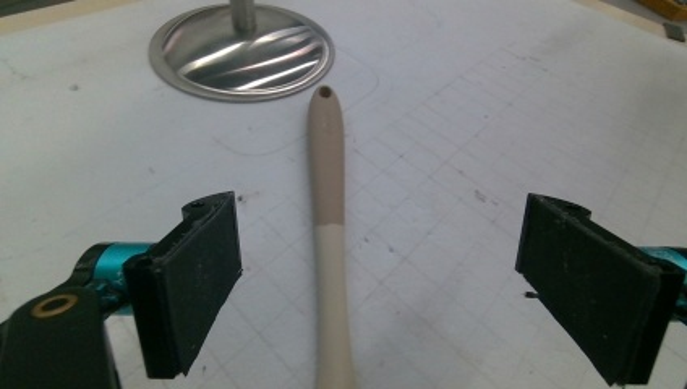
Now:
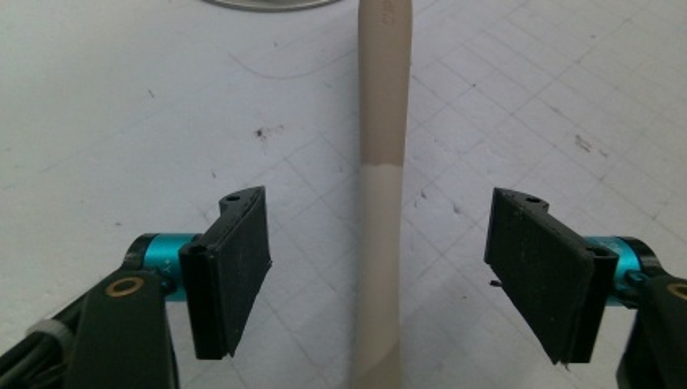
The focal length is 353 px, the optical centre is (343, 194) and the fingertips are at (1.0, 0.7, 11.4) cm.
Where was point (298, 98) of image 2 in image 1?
[269, 170]
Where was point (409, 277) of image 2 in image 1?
[356, 300]
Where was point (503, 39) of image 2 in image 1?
[421, 120]
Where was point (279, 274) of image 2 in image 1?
[260, 304]
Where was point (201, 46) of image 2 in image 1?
[190, 131]
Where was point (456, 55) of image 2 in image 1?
[387, 133]
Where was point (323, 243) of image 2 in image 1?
[292, 280]
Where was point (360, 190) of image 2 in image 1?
[319, 239]
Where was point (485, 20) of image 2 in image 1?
[408, 105]
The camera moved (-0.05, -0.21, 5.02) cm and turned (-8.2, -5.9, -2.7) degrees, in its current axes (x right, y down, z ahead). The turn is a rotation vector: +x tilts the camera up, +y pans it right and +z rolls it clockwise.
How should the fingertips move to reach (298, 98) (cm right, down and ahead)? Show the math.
Same point in image 1: (269, 170)
Lens distortion: small
Corrected for the turn = (269, 170) rotated by (8.2, 5.9, 2.7) degrees = (308, 117)
Shift in y = 117 - 98 = 19 px
Pixels from centre = 117 - 194 = -77 px
Depth = (focal length × move down - pixels from centre × move ahead) / shift = (353 × (-0.21) - (-77) × 5.02) / 19 = (-74.13 - (-386.54)) / 19 = 312.41 / 19 = 16.4 cm
Right of the camera = (x - centre x) × depth / focal length = (298 - 343) × 16.4 / 353 = -2.1 cm
Down from the camera = (y - centre y) × depth / focal length = (98 - 194) × 16.4 / 353 = -4.5 cm
Offset = (right, down, depth) - fingertips = (-2.1, -4.5, 16.4) - (1.0, 0.7, 11.4) = (-3.1, -5.2, 5.0) cm
Would the fingertips close on that exact spot? no
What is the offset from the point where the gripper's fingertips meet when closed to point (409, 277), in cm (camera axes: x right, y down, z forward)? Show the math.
Same point in image 1: (356, 300)
Lens distortion: small
Corrected for the turn = (356, 300) rotated by (8.2, 5.9, 2.7) degrees = (388, 249)
Shift in y = 249 - 277 = -28 px
Pixels from centre = 249 - 194 = 55 px
Depth = (focal length × move down - pixels from centre × move ahead) / shift = (353 × (-0.21) - 55 × 5.02) / (-28) = (-74.13 - 276.1) / (-28) = -350.23 / (-28) = 12.5 cm
Right of the camera = (x - centre x) × depth / focal length = (409 - 343) × 12.5 / 353 = 2.3 cm
Down from the camera = (y - centre y) × depth / focal length = (277 - 194) × 12.5 / 353 = 2.9 cm
Offset = (right, down, depth) - fingertips = (2.3, 2.9, 12.5) - (1.0, 0.7, 11.4) = (1.3, 2.2, 1.1) cm
Would the fingertips close on that exact spot? no
